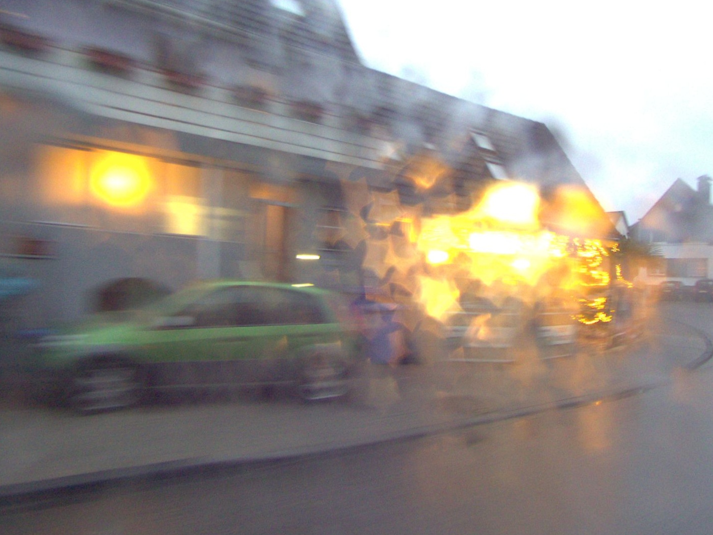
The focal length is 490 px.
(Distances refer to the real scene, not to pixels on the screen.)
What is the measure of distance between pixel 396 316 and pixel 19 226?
6065 millimetres

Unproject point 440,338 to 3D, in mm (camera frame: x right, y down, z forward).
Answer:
(1540, 1239, 8964)

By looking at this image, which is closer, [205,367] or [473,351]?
[205,367]

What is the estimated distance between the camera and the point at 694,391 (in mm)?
7469

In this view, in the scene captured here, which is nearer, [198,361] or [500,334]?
[198,361]

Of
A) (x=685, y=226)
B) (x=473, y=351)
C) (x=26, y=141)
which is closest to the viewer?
(x=26, y=141)

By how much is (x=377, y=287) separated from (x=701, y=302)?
1438 inches

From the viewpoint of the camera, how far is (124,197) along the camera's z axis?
27.8ft

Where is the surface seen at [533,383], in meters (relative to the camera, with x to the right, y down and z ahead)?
(3.01, 1.89, 8.27)

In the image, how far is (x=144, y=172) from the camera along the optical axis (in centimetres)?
862

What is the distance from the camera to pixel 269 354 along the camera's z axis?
5.91 m

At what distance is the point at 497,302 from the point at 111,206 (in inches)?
273

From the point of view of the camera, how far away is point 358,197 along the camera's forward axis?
10.7 metres

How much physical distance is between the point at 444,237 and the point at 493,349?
462 centimetres

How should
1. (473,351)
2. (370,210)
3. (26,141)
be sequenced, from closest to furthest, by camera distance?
(26,141) → (473,351) → (370,210)

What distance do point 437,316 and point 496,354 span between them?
1322 mm

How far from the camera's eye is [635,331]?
1316cm

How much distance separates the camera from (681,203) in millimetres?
41256

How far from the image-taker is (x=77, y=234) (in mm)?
8042

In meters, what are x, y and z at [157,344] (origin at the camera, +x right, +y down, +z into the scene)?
(-2.17, 0.81, 5.44)

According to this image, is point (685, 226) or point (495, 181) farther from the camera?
point (685, 226)

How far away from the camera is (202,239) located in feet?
29.8

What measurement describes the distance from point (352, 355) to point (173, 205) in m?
4.55
